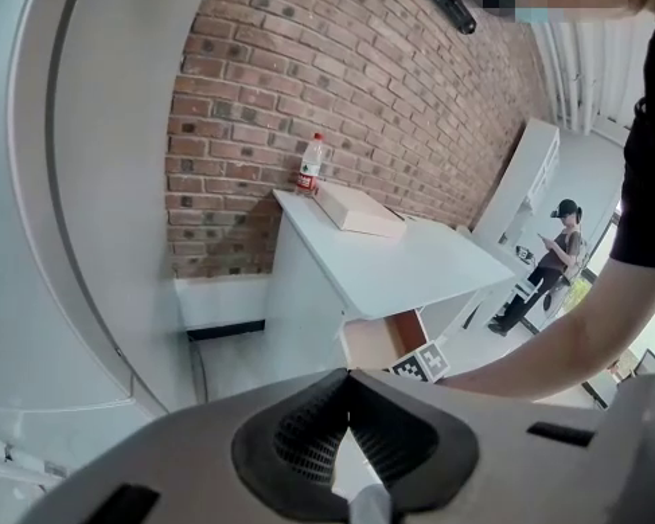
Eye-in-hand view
(1) Can you tell if the bottle at (310,161) is closer to the camera than the white cabinet at (382,266)?
(A) No
(B) Yes
Solution: A
(2) How much distance separates the camera from the flat box at (359,208)?
(A) 1057mm
(B) 1868mm
(C) 3301mm
(D) 598mm
Solution: D
(3) Where along the depth axis is the surface at (308,272), counting from the camera?
(A) 521mm
(B) 929mm
Solution: A
(4) Tell me the distance between the camera and the surface at (514,144).
(A) 192mm
(B) 1256mm
(C) 359mm
(D) 672mm
Solution: B
